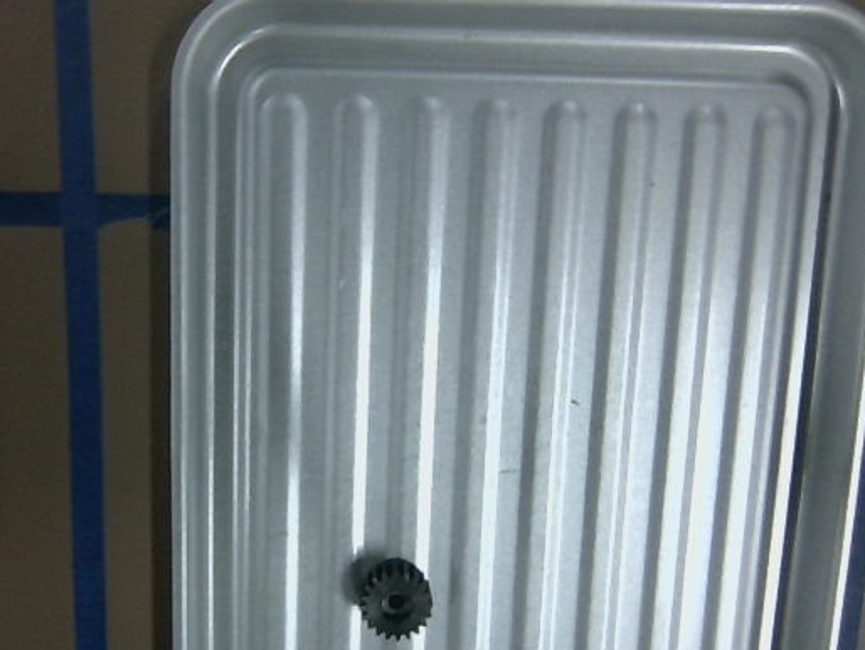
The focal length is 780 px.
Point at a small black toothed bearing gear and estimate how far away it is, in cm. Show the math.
Position in the image: (394, 598)
Endpoints: (368, 572), (422, 626)
Size in the image = √((422 − 368)² + (626 − 572)²) = 76 px
Real size ≈ 2.2 cm
Depth = focal length × real size ÷ size in the image = 780 × 2.2 ÷ 76 = 22.6 cm
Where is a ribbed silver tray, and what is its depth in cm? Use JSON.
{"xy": [525, 282], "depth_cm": 23.0}
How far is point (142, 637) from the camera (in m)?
0.25
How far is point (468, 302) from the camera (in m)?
0.23
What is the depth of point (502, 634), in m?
0.25
